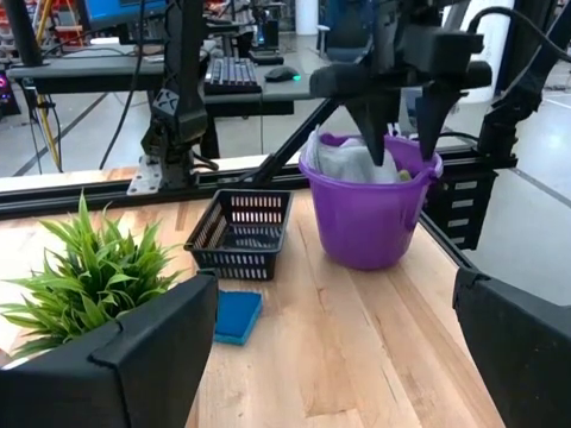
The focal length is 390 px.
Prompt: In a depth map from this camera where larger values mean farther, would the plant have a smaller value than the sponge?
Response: Yes.

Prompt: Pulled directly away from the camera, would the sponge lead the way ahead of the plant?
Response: Yes.

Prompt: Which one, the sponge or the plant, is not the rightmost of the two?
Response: The plant.

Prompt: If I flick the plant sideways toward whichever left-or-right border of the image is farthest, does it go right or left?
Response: Right.

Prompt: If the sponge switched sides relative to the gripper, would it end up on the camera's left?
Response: No.

